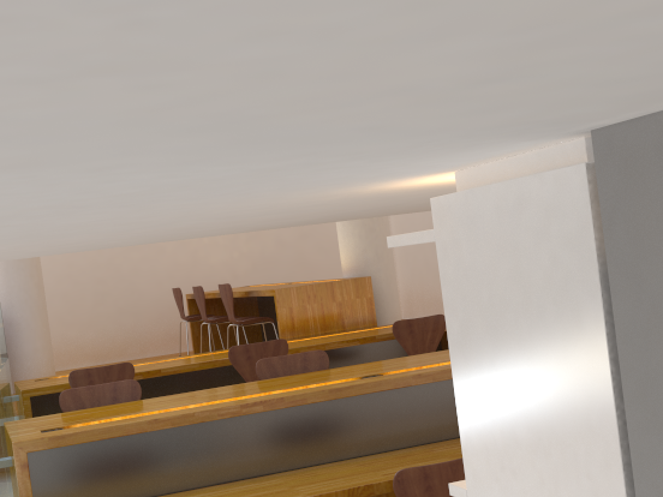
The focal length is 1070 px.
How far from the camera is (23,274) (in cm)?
884

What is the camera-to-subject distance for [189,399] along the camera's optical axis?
4772 millimetres

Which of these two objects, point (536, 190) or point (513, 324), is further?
point (513, 324)

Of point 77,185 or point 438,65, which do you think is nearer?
point 438,65

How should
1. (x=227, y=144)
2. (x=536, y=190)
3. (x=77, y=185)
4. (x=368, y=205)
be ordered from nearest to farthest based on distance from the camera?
(x=227, y=144) < (x=77, y=185) < (x=536, y=190) < (x=368, y=205)

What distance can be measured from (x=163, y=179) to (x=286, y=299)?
22.5ft

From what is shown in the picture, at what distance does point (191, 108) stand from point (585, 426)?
647 mm

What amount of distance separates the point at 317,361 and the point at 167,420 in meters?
1.31

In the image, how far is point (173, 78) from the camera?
466 millimetres

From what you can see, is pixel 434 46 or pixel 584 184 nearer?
pixel 434 46

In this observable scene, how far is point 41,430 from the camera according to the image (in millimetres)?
4329

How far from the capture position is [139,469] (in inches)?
167

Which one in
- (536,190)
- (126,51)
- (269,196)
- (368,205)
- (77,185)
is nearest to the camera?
(126,51)

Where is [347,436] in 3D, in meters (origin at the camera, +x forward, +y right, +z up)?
(4.53, 0.07, -0.80)

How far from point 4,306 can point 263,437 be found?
16.6 feet

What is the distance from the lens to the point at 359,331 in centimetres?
763

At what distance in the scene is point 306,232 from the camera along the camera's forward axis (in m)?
11.7

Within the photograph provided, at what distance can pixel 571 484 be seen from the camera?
3.58 ft

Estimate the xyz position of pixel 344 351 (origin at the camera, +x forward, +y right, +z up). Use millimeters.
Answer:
(7838, 93, -758)

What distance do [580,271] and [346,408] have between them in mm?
3570

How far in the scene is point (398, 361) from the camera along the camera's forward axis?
5241 millimetres

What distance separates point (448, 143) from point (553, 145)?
205 mm

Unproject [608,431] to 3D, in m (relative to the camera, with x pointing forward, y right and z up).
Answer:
(1.02, 0.26, -0.18)
